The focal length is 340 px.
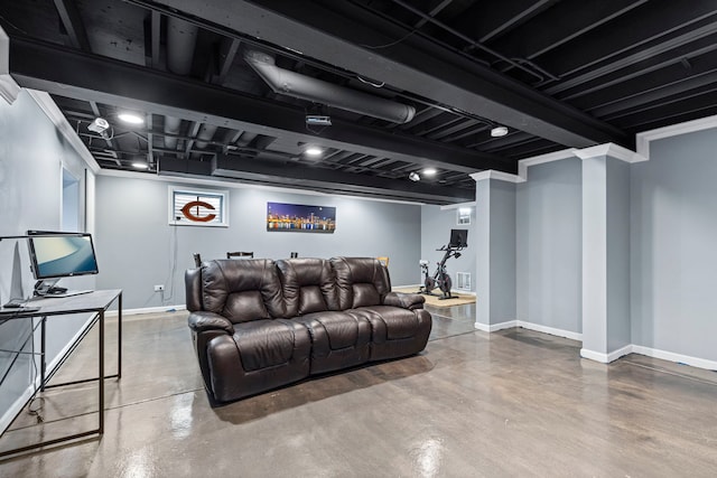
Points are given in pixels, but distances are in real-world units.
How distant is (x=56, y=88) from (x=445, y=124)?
11.3 ft

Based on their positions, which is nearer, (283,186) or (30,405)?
(30,405)

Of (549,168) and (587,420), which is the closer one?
(587,420)

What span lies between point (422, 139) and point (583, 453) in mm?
3401

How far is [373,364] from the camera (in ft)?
11.9

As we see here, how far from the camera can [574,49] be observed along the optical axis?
250 centimetres

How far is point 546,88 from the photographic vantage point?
9.70ft

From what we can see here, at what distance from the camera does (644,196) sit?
4.00 m

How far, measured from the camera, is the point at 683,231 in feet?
12.1

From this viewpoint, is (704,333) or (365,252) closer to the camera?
(704,333)

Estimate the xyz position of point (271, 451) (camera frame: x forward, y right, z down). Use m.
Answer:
(2.09, -0.54, 1.31)

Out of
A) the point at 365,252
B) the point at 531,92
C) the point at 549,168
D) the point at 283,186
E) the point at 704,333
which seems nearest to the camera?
the point at 531,92

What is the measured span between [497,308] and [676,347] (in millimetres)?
1961

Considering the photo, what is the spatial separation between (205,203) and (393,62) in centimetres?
576

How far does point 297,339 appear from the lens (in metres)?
2.97

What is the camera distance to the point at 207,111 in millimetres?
2928

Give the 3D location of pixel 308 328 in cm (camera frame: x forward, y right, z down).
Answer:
(312, -46, 83)

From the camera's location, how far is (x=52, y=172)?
11.0 feet

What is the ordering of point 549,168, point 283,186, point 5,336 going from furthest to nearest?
point 283,186 → point 549,168 → point 5,336

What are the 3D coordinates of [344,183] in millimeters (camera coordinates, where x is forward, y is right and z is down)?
(6312, -261, -1044)

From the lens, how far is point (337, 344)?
320 cm

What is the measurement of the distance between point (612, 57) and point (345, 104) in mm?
1975

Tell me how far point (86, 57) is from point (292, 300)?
2627 millimetres
